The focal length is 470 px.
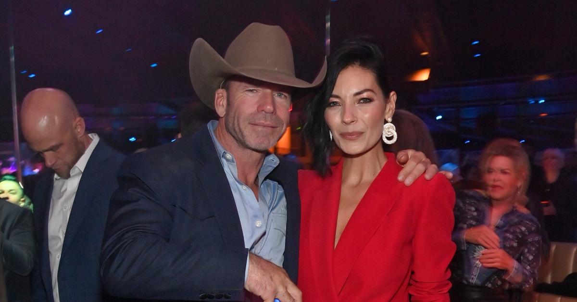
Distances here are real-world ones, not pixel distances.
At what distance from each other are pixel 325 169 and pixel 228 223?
620 millimetres

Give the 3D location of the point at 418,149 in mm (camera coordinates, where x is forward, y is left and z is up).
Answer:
(2637, -733, 9)

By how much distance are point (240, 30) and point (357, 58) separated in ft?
15.1

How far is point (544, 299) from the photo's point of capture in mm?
3150

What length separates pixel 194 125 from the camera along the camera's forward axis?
3180 millimetres

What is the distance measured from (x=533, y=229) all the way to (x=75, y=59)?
5539 mm

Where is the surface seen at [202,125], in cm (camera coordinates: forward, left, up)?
(310, 57, 17)

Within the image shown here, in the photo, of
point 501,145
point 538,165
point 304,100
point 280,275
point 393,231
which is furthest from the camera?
point 538,165

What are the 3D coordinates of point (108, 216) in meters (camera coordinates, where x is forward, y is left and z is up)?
(1.44, 0.55, -0.20)

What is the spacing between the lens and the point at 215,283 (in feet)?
4.06

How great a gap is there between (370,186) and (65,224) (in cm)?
176

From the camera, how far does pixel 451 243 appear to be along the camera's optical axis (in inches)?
63.8

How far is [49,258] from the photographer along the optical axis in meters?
2.53

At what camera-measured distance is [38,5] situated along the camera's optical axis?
19.1 feet

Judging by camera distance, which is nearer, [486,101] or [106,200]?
[106,200]

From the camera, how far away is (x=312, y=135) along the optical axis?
2090mm

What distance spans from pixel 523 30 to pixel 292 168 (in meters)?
5.41

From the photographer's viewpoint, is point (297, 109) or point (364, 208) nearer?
point (364, 208)

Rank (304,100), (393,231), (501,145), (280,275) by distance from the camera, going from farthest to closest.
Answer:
(501,145), (304,100), (393,231), (280,275)

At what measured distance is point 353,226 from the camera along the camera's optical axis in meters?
1.69

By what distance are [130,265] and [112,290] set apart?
0.37ft

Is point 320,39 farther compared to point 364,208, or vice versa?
point 320,39

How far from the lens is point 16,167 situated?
5465 mm
